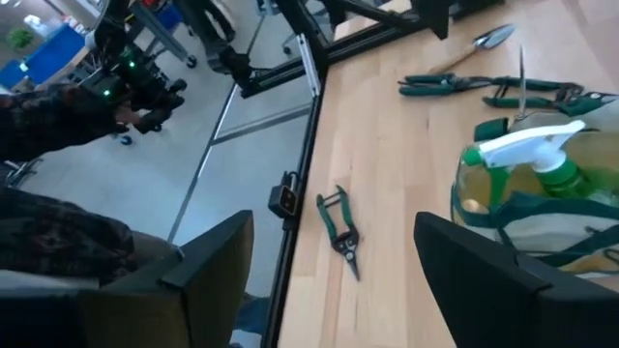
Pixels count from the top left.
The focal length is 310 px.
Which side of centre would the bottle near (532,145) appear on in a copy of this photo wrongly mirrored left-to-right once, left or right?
Left.
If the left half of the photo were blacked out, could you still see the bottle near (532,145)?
Yes.
